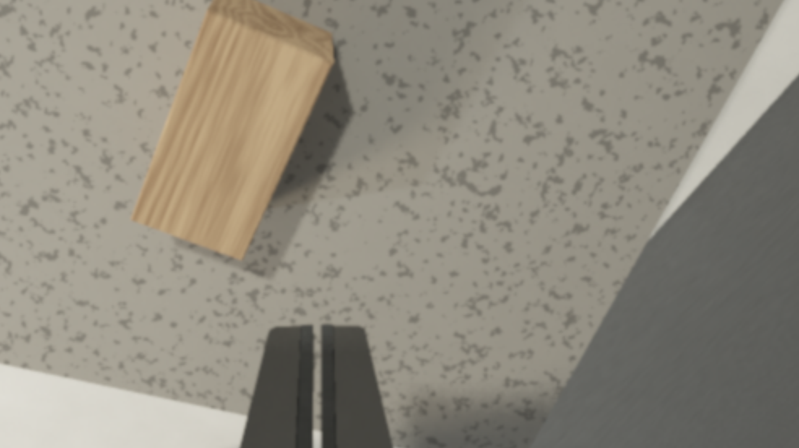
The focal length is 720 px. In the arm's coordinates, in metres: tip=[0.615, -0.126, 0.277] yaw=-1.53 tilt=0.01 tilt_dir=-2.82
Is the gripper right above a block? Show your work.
Block: pixel (234, 122)
Spot straight below the gripper: (318, 6)
Gap right in the picture ≈ -0.030 m
Gap up in the picture ≈ -0.032 m
Picture right, in the arm's axes = (cos(yaw), sin(yaw)) = (cos(-1.53), sin(-1.53)) = (0.041, -0.999)
Picture up, in the arm's axes = (-sin(yaw), cos(yaw)) = (0.999, 0.041)
Move = gap right * picture right + gap up * picture up = -0.030 * (0.041, -0.999) + (-0.032) * (0.999, 0.041) = (-0.033, 0.029) m
New position = tip + move = (0.615, -0.126) + (-0.033, 0.029) = (0.582, -0.097) m
Distance to move = sqrt((-0.033)^2 + 0.029^2) = 0.044 m
Lined up (within 0.02 m)? 0.044 >= 0.02, so no
